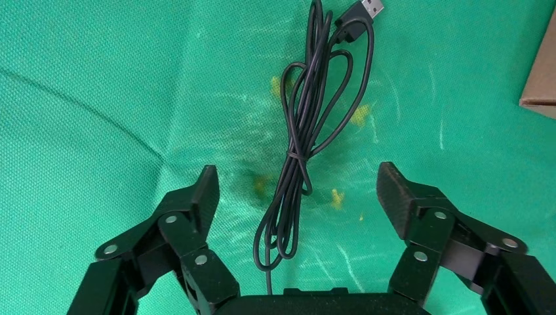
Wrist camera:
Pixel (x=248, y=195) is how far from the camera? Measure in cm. roughly 17.2 cm
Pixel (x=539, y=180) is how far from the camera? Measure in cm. roughly 24.3 cm
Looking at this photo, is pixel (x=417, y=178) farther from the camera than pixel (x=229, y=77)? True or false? true
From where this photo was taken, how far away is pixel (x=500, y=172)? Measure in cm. roughly 22.8 cm
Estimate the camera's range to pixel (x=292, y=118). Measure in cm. roughly 15.7 cm
